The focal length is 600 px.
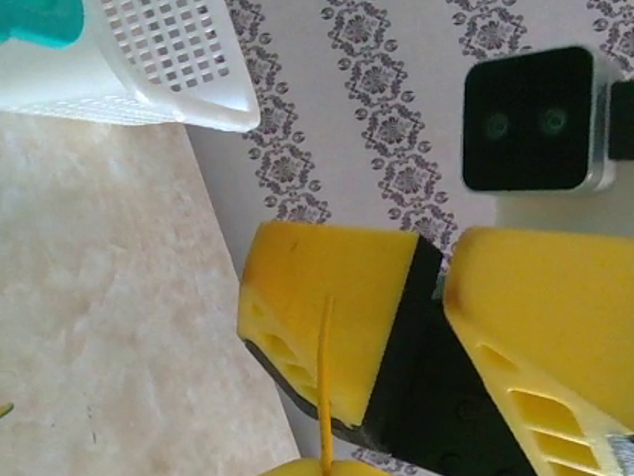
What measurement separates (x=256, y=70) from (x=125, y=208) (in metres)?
0.32

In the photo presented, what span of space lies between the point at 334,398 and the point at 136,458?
25.1 cm

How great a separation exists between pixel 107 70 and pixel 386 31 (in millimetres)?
474

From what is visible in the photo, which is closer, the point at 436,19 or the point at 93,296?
the point at 93,296

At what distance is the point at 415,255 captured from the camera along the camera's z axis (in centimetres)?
16.9

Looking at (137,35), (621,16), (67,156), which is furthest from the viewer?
(621,16)

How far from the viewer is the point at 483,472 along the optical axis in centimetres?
15.4

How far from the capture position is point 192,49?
0.50 m

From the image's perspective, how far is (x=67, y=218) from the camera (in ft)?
1.23

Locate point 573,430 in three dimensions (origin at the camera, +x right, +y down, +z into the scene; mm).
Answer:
(44, 33, 100)

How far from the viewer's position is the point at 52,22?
218 millimetres

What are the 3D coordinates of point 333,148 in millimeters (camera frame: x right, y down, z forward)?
(19, -102, 699)

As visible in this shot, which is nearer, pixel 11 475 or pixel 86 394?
pixel 11 475

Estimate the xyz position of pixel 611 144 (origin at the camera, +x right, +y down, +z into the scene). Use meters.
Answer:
(0.081, -0.026, 0.165)

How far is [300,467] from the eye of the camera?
0.283 feet

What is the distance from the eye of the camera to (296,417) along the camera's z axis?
711mm

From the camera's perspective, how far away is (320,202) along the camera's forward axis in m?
0.70

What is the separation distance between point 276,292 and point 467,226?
0.57 m

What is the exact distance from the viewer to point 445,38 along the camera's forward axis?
671 millimetres

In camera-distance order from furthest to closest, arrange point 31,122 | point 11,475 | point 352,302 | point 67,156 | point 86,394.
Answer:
point 67,156, point 31,122, point 86,394, point 11,475, point 352,302

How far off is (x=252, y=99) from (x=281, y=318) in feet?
1.27

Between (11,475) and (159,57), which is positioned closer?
(11,475)

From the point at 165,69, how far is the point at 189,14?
0.160ft
